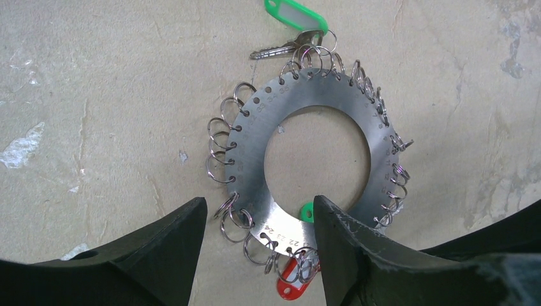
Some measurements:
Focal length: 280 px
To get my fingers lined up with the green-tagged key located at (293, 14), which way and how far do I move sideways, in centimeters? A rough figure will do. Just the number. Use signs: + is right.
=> 2
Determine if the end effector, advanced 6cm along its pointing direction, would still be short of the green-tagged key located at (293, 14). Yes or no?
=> yes
